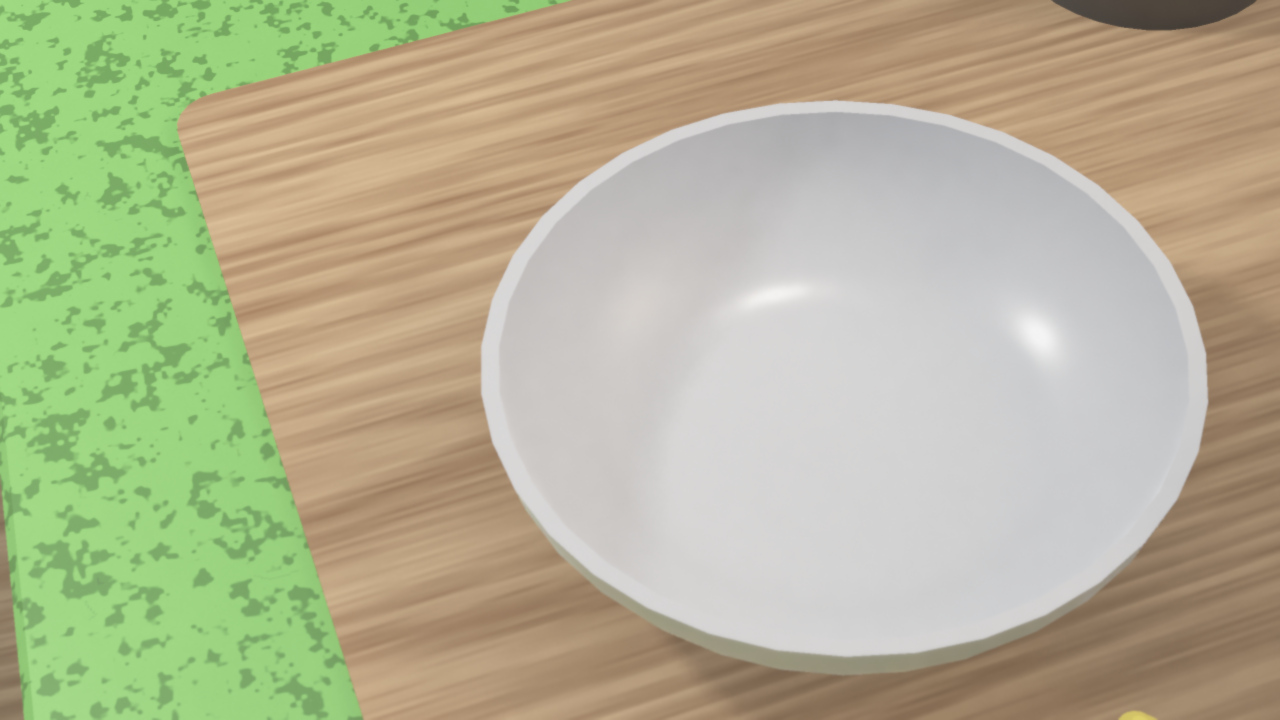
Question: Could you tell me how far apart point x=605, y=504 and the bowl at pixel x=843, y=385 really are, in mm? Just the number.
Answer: 53

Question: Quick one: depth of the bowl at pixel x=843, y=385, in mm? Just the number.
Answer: 405

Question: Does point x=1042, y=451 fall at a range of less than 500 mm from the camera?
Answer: yes

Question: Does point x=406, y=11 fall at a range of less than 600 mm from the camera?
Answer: yes

